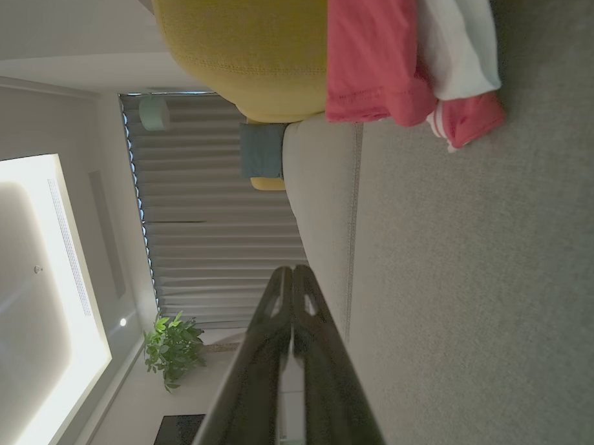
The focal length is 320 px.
Query: Which is closer to the camera if you compare the spot at 159,254 and the garment near 392,57?
(a) the spot at 159,254 (b) the garment near 392,57
Result: b
Query: Is the separation between the spot at 256,277 and the camera under 300in?
(a) No (b) Yes
Result: b
Query: The spot at 288,84 or the spot at 463,39, which one's closer?
(a) the spot at 463,39 (b) the spot at 288,84
Result: a
Query: How far apart, point to point, are the garment near 392,57 and the spot at 256,277?
(a) 254in (b) 160in (c) 63in (d) 101in
Result: b
Query: What's the distance to the spot at 462,425 from the camera position?
(a) 10in (b) 7in
Result: b
Query: which of the spot at 560,405 and the spot at 412,114 does the camera see from farther away
(a) the spot at 412,114 (b) the spot at 560,405
Result: a
